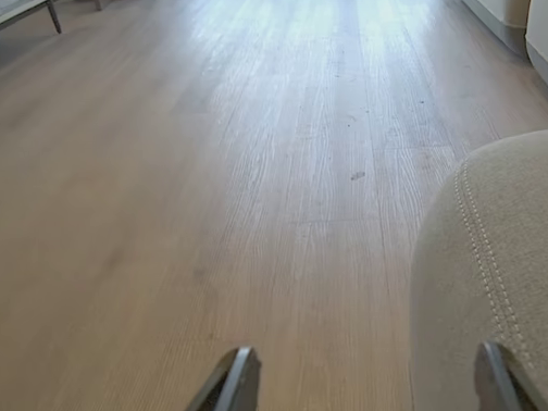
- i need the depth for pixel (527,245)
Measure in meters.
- 0.28 metres
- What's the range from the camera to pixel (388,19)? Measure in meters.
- 2.09 metres
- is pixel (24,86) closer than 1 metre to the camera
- No
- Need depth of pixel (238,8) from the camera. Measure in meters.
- 2.50 metres
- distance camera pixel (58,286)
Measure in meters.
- 0.91 metres
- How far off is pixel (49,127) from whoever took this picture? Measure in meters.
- 1.54 metres
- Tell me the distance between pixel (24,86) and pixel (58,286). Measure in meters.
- 1.19 metres
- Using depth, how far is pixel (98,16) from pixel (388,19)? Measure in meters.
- 1.33 metres
